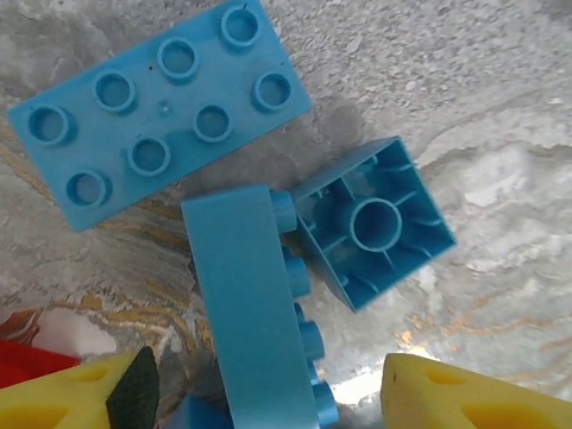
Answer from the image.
[request] whats closer to the camera the point at [240, 265] or the point at [137, 241]
[reply] The point at [240, 265]
[request] Please tell me the depth of the light blue brick near [251, 322] as seen from the camera. (in millimetres) Roughly is fine.
[reply] ~101 mm
[request] For this image, is the point at [155, 2] less than 60 mm away from the camera? (Y/N)
[reply] N
[request] Length of the straight line joining the light blue brick near [251, 322] and the point at [508, 124]? (in millimetres) Roughly is fine.
[reply] ~101 mm
[request] how far between the point at [137, 241] and the point at [155, 2]
(in millimetres) Roughly is fine.
[reply] ~64 mm
[request] Which one is farther, camera-wise: the point at [435, 288] or the point at [36, 25]?
[reply] The point at [435, 288]
